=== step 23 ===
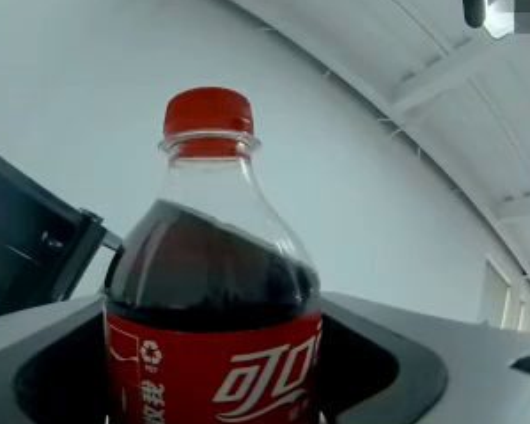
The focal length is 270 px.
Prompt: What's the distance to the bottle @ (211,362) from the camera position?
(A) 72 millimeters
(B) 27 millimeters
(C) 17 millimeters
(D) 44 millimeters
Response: (A) 72 millimeters

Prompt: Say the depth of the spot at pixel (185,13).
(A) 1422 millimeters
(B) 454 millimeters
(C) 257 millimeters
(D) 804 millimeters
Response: (A) 1422 millimeters

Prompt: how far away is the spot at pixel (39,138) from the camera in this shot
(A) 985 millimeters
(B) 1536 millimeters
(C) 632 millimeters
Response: (A) 985 millimeters

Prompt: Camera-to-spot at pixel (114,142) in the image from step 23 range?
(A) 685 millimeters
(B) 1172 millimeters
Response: (B) 1172 millimeters

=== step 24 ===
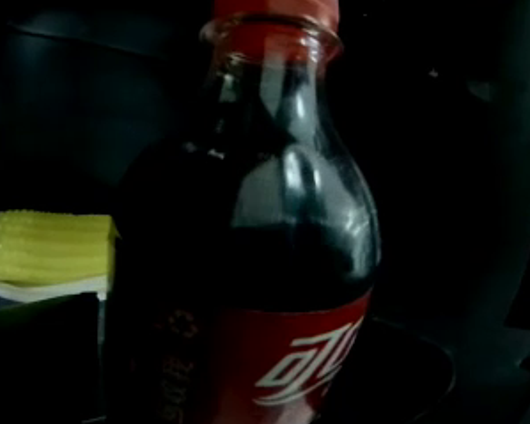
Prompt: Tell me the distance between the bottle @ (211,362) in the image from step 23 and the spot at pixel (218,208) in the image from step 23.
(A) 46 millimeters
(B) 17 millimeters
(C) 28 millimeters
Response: (A) 46 millimeters

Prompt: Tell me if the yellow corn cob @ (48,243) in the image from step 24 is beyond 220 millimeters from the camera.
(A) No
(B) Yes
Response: (A) No

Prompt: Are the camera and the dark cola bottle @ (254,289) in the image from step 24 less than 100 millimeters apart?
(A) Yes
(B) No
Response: (A) Yes

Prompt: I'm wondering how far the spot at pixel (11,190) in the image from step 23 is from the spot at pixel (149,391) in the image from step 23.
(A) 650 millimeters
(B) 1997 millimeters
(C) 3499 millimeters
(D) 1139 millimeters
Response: (A) 650 millimeters

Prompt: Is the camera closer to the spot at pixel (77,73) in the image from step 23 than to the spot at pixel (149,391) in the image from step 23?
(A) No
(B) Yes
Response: (A) No

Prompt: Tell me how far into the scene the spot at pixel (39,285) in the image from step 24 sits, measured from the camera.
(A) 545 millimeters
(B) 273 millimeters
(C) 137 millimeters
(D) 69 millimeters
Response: (C) 137 millimeters

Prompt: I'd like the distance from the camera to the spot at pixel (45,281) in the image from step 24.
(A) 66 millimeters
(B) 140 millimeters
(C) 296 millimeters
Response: (B) 140 millimeters

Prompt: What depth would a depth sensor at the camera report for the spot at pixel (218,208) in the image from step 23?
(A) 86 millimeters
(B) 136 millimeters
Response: (A) 86 millimeters

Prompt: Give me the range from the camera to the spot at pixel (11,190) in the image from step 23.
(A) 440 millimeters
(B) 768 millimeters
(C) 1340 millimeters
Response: (A) 440 millimeters

